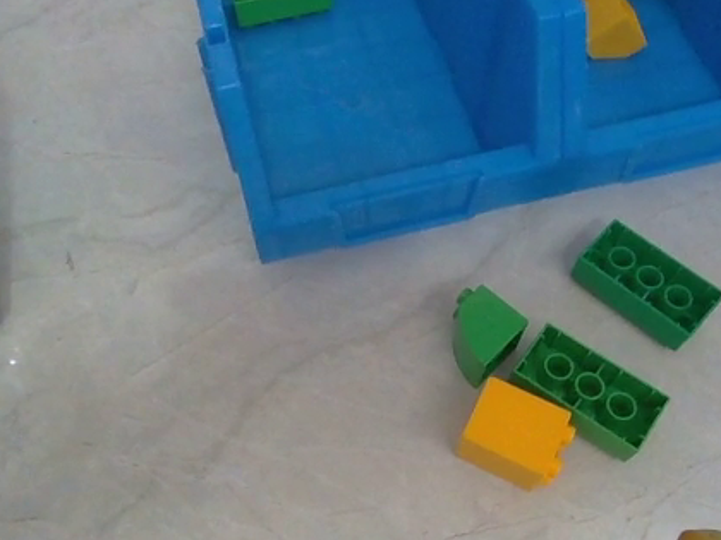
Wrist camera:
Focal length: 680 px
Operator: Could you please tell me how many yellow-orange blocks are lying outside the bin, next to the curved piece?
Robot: There is one yellow-orange block there.
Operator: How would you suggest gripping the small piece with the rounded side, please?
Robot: Grip it gently across its two flat, parallel sides, since the curved face could slip out of the jaws.
Operator: How far is pixel (x=294, y=405) from me, looking through this camera? Tell me briefly.
Robot: The camera is separated from pixel (x=294, y=405) by 12.9 inches.
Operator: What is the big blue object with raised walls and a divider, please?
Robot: A blue plastic storage bin
Operator: What distance separates the bright blue plastic three-bin tray at (x=373, y=211) from the camera? Answer in a sentence.
Robot: The camera's distance to the bright blue plastic three-bin tray at (x=373, y=211) comes out to 13.0 inches.
Operator: Has the studded plastic bricks at (x=591, y=391) got more than 20 inches of space between it and the camera?
Robot: no
Operator: Depth to pixel (x=440, y=199), please. Tell me briefly.
Robot: The depth of pixel (x=440, y=199) is 13.3 inches.
